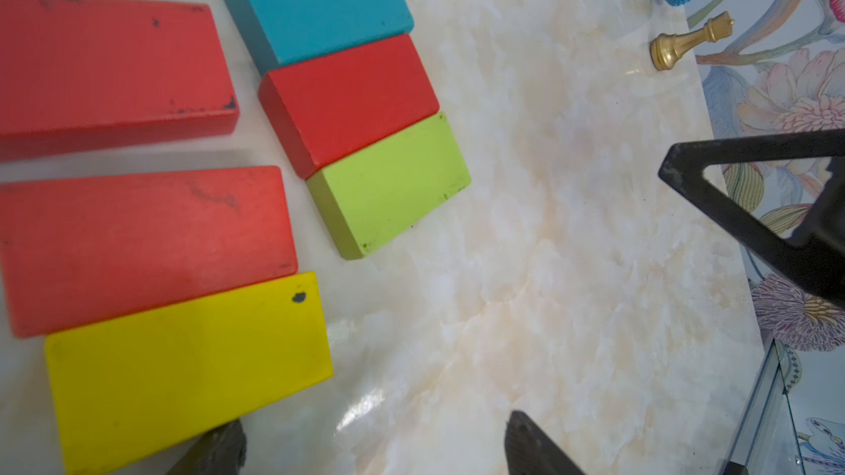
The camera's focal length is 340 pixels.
Q: Is the green brick small enough across to fit a 5 cm opening?
A: Yes.
Q: Compute the real length of the green brick. Use centimeters.
A: 5.4 cm.
